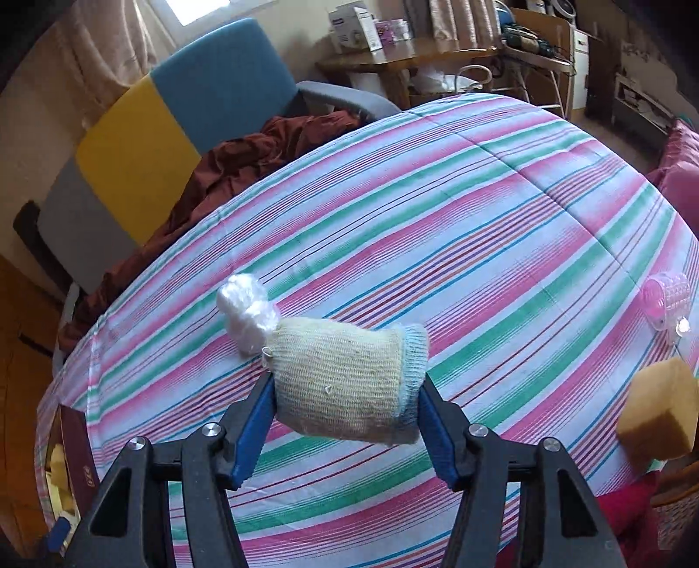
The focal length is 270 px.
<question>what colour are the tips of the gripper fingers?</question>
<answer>dark blue</answer>
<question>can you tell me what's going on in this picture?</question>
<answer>a black gripper is holding a rolled-up cream knitted item over a surface covered in striped cloth, with a chair and a wooden table in the background.</answer>
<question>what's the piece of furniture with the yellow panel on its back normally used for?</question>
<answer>it's used for sitting on.</answer>
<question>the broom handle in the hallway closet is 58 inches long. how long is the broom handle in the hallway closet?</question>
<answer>58 inches</answer>
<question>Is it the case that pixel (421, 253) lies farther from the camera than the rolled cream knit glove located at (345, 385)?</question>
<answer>Yes</answer>
